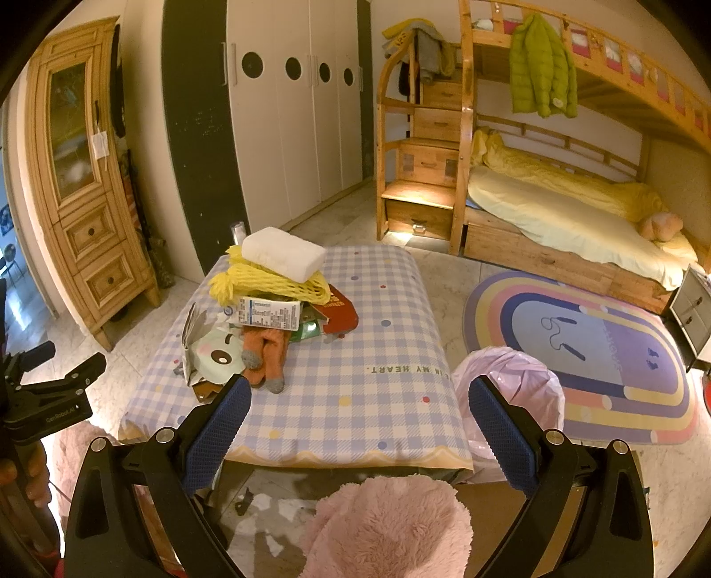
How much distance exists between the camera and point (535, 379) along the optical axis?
0.51 meters

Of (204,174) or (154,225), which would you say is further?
(154,225)

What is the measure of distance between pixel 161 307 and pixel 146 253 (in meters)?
0.32

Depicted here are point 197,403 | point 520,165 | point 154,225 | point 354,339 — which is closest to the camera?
point 197,403

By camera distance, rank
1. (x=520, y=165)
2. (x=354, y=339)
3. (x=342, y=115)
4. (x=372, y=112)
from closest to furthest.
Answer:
(x=354, y=339), (x=520, y=165), (x=342, y=115), (x=372, y=112)

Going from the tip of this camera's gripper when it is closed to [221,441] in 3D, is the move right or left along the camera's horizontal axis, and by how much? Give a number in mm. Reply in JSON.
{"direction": "left", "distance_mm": 50}

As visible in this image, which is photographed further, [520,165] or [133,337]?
[520,165]

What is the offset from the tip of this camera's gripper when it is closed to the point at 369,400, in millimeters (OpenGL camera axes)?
(11, -79, -181)

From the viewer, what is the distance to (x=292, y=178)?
5.362 ft

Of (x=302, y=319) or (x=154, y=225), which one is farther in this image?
(x=154, y=225)

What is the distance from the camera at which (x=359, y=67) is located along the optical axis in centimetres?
180.5

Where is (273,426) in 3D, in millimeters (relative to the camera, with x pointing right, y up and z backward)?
(-98, -142, -283)

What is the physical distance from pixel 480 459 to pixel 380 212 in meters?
1.38

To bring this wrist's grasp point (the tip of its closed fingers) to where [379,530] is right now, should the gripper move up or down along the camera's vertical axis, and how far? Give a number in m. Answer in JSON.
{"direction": "down", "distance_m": 0.133}

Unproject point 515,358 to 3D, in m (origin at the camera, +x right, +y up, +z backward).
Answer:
(0.349, -0.124, -0.531)

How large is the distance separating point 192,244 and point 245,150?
1.858ft

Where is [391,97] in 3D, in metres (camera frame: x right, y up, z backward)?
(0.303, 1.897, -1.997)

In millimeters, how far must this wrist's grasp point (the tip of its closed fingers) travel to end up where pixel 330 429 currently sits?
187

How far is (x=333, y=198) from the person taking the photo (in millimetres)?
2177

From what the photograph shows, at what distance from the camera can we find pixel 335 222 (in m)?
1.85

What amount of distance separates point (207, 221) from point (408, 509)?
4.490 feet

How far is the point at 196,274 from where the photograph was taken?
1.26 metres

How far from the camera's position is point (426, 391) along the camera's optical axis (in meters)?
0.32

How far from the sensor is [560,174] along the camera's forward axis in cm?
167.0

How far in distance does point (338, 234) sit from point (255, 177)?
0.63 metres

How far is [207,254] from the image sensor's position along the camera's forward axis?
1.21m

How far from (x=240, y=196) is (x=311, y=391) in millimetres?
1313
